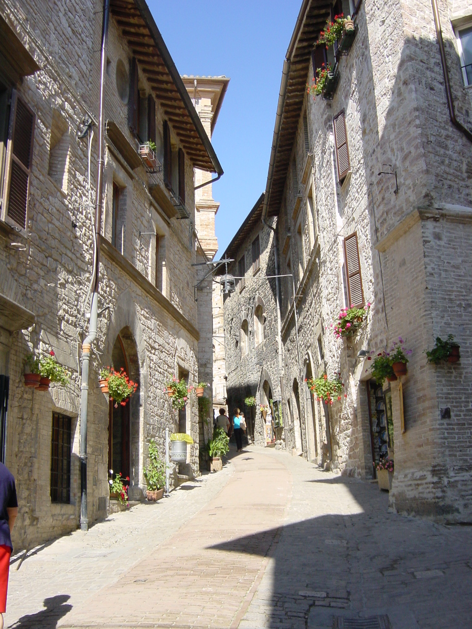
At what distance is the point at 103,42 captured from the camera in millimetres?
11164

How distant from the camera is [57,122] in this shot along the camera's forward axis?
9141 mm

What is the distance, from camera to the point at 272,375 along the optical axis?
2430 centimetres

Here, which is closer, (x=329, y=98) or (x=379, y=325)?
(x=379, y=325)

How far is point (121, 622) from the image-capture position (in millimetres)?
4449

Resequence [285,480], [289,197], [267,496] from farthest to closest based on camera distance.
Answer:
1. [289,197]
2. [285,480]
3. [267,496]

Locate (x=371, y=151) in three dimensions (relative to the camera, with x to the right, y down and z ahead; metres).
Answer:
(2.38, -2.88, 11.02)

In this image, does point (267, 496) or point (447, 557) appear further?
point (267, 496)

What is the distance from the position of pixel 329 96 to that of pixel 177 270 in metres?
5.26

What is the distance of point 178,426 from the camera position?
13812 millimetres

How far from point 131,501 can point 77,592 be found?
210 inches

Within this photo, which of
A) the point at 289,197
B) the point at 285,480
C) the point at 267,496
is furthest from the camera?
the point at 289,197

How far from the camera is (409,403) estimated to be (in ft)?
28.8

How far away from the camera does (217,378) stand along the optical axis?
3084 centimetres

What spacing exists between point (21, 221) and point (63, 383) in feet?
6.77

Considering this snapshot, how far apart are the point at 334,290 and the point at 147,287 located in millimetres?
3990

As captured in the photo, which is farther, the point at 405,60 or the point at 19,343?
the point at 405,60

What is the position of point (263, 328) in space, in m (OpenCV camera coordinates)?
(1.19, 0.62, 27.05)

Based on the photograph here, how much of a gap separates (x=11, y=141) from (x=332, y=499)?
22.8ft

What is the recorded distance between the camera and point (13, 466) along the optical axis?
685 centimetres

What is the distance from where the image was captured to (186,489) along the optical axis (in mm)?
12602

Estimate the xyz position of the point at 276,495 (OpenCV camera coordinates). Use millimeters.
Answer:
(664, 2992, 10367)

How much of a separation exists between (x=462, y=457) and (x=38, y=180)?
6.51 meters
